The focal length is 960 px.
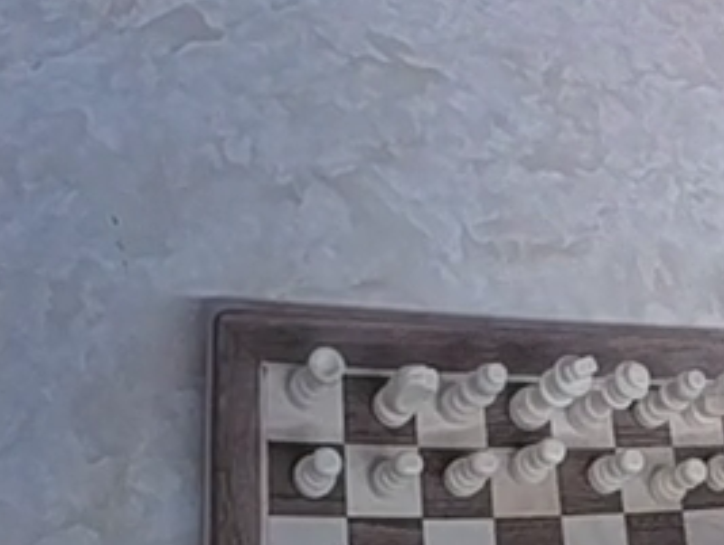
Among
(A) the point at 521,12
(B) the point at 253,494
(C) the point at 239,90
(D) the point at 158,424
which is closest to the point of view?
(B) the point at 253,494

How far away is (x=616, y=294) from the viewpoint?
1.564 feet

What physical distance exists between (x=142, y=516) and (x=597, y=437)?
195mm

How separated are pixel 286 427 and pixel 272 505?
0.107 ft

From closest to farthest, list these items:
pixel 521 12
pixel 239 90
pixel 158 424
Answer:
pixel 158 424 < pixel 239 90 < pixel 521 12

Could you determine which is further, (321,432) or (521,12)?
(521,12)

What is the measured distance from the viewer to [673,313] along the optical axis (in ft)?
1.58

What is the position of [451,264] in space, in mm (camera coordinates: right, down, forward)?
(43, -4, 457)

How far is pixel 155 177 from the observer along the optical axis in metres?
0.43

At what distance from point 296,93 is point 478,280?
131 mm

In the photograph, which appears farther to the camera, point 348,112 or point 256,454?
point 348,112

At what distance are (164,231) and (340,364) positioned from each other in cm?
11.5

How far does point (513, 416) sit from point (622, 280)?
4.76 inches

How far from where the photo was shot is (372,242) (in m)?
0.45

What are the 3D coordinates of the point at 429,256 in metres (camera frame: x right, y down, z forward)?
(0.032, -0.008, 0.456)

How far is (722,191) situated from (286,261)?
0.877ft

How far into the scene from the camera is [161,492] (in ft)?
1.22

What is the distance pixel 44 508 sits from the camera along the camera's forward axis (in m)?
0.35

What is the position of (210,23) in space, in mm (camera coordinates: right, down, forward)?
(-79, -130, 485)

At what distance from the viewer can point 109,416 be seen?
380 millimetres

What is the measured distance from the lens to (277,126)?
1.528 feet

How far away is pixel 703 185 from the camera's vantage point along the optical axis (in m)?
0.53

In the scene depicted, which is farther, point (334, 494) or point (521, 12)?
point (521, 12)
